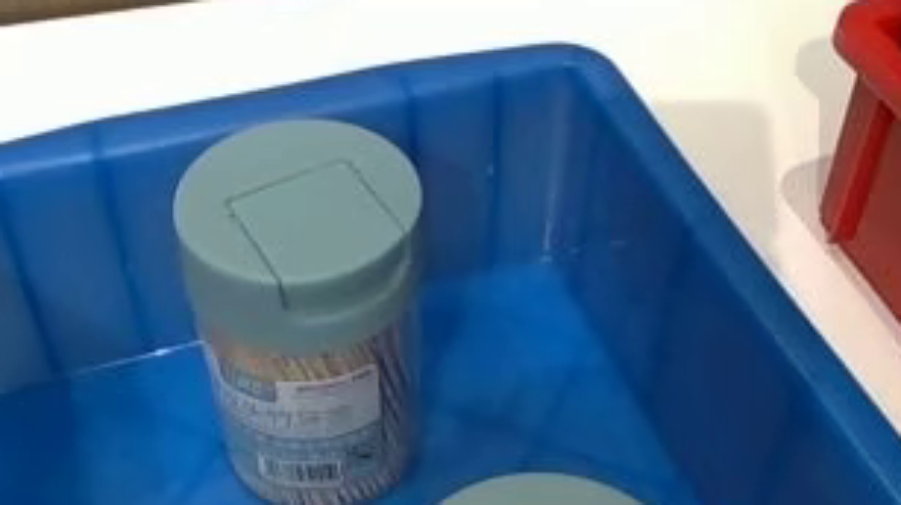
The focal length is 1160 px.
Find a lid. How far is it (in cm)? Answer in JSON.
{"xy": [300, 209], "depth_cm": 22.4}
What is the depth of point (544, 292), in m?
0.324
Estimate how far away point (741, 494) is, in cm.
25.3
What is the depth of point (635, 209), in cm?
27.5
